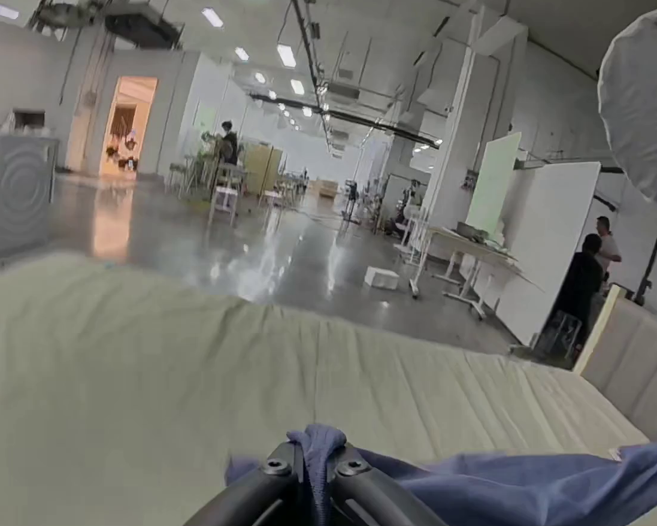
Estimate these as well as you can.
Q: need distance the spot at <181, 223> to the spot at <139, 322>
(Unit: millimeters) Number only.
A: 3630
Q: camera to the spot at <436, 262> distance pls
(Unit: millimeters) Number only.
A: 5638
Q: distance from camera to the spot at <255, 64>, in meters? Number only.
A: 7.102
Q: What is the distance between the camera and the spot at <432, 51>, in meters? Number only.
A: 6.461
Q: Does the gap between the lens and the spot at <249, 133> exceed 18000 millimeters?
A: no
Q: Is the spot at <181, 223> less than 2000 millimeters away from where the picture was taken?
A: no
